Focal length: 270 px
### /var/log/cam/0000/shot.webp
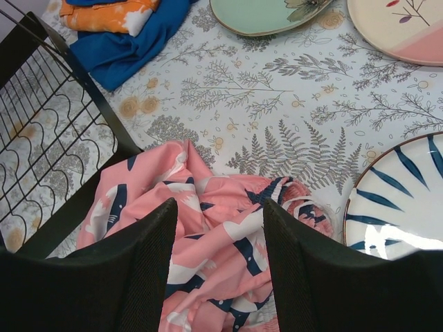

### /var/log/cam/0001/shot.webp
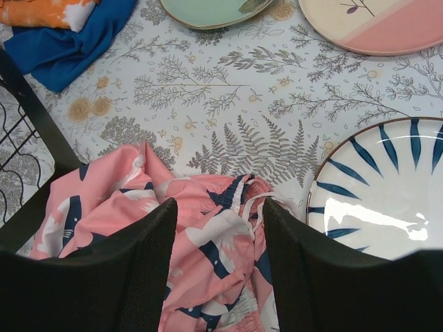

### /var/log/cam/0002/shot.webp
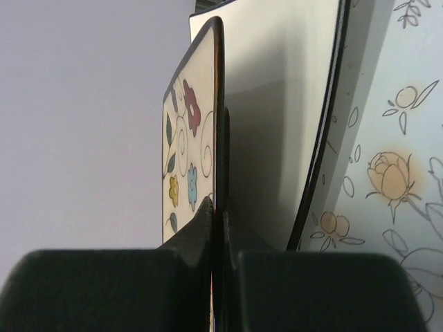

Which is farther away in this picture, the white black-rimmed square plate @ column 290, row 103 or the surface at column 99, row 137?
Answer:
surface at column 99, row 137
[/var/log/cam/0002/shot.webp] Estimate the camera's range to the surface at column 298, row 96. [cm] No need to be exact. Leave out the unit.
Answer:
15
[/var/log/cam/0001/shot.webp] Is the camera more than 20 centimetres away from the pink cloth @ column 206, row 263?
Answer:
Yes.
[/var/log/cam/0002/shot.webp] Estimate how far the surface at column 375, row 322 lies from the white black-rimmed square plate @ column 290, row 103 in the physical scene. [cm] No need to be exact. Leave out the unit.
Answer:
14
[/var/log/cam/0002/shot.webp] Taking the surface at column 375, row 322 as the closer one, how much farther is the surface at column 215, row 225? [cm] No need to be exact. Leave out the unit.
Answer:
8
